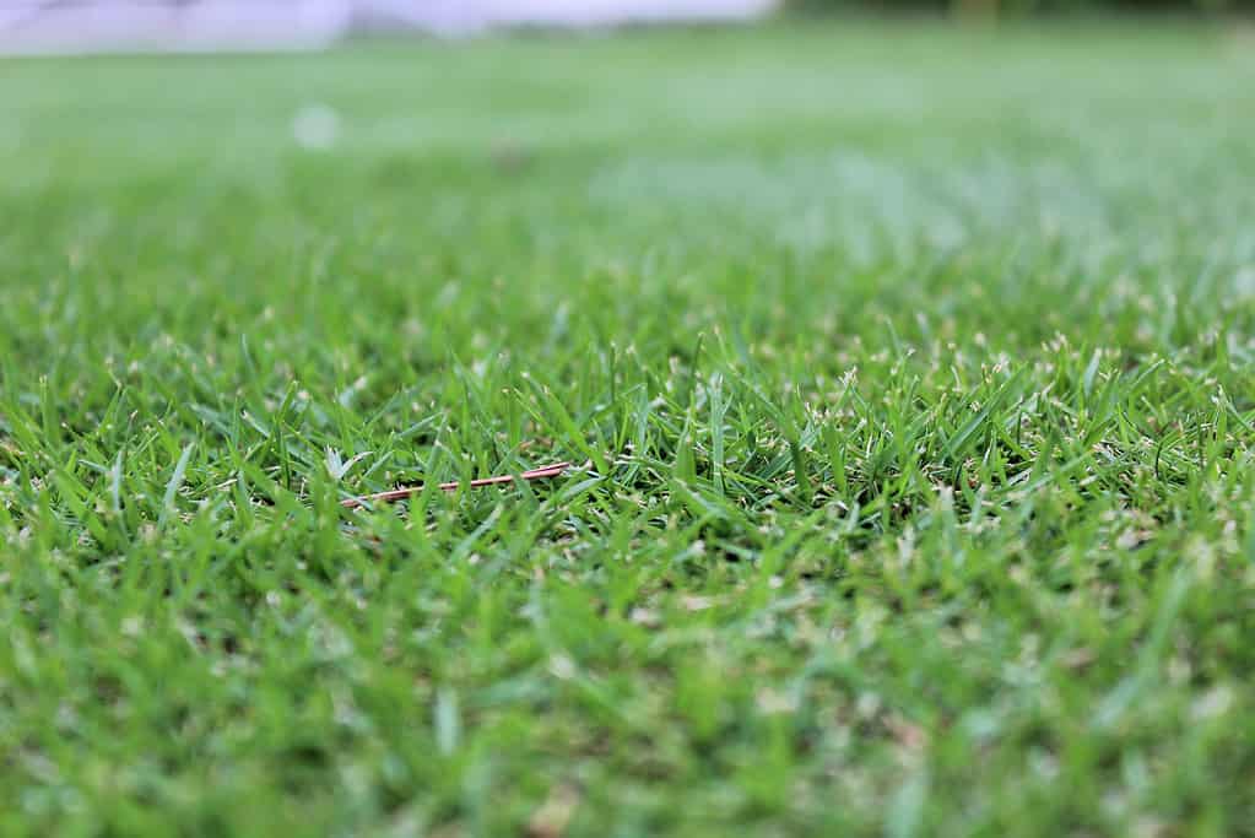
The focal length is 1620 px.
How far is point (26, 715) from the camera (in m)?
0.416
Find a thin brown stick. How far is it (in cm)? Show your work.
Position in the image: (455, 486)
Opposite edges: (340, 503), (568, 465)
Span in pixels = sqrt((568 - 340)^2 + (503 - 465)^2) = 231 px
True span: about 7.5 cm
Distance = focal length * true span / span in pixels = 1620 * 7.5 / 231 = 52.6 cm
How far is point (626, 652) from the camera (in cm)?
43.8
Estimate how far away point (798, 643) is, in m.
0.441
